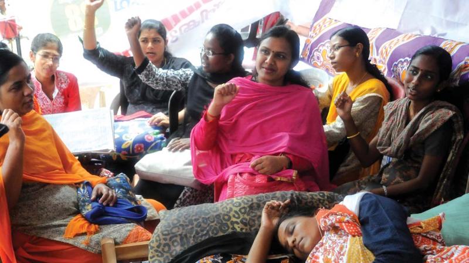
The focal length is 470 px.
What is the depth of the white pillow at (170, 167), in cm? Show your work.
Edge pixels: (134, 166), (193, 173)
Physical size: about 30.5 cm
Size in pixels = sqrt((193 - 134)^2 + (173 - 166)^2) = 59 px
Depth = focal length * physical size / size in pixels = 470 * 30.5 / 59 = 243.0 cm
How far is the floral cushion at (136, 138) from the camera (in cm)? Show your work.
Edge pixels: (114, 138), (166, 138)
Physical size: about 31.5 cm
Size in pixels = 166 - 114 = 52 px
Depth = focal length * physical size / size in pixels = 470 * 31.5 / 52 = 284.7 cm
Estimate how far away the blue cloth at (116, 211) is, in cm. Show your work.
Edge pixels: (78, 209), (147, 209)
Physical size: about 28.7 cm
Size in pixels = 147 - 78 = 69 px
Depth = focal length * physical size / size in pixels = 470 * 28.7 / 69 = 195.5 cm
